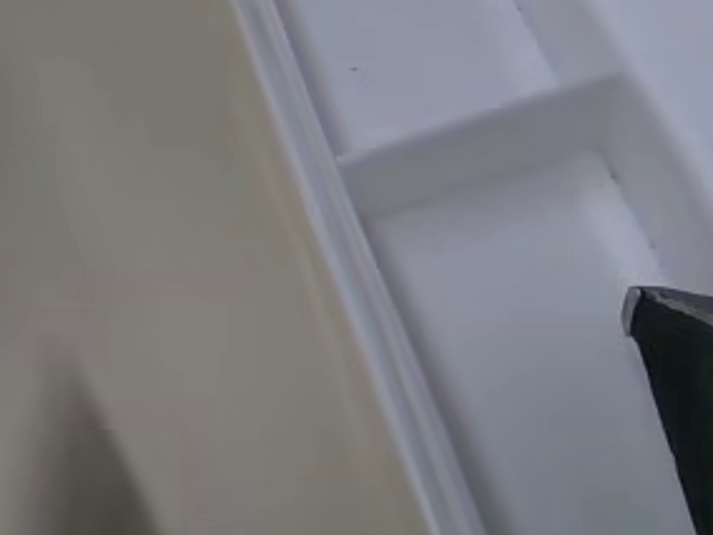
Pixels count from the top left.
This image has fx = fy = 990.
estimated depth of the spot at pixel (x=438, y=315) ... 12 cm
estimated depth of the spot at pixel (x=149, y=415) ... 12 cm
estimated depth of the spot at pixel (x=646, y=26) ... 14 cm
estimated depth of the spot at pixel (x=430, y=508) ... 11 cm
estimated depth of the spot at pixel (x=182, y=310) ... 12 cm
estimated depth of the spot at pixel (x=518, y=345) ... 12 cm
